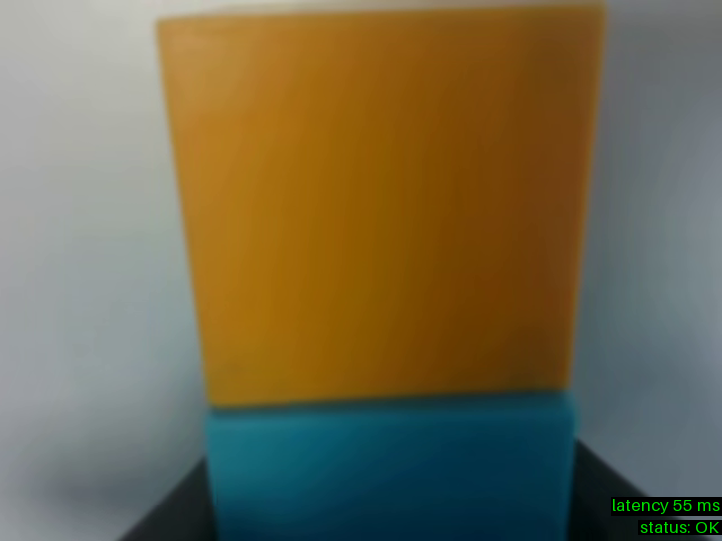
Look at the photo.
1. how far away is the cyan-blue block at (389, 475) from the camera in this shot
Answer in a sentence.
The camera is separated from the cyan-blue block at (389, 475) by 89 mm.
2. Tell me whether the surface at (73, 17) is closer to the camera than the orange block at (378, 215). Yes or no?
no
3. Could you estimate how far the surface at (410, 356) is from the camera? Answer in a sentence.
By my estimate, the surface at (410, 356) is 88 mm from the camera.
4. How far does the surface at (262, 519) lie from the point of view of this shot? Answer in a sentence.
From the viewpoint of this photo, the surface at (262, 519) is 92 mm away.
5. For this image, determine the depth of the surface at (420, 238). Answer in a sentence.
From the viewpoint of this photo, the surface at (420, 238) is 83 mm away.
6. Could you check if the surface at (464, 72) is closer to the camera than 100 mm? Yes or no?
yes
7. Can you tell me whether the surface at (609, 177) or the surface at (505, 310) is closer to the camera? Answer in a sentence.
Looking at the surface at (609, 177) and the surface at (505, 310), what sits nearer the lens is the surface at (505, 310).
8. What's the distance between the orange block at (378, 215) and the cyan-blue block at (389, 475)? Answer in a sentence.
In the real scene, the orange block at (378, 215) and the cyan-blue block at (389, 475) are separated by 34 mm, point to point.
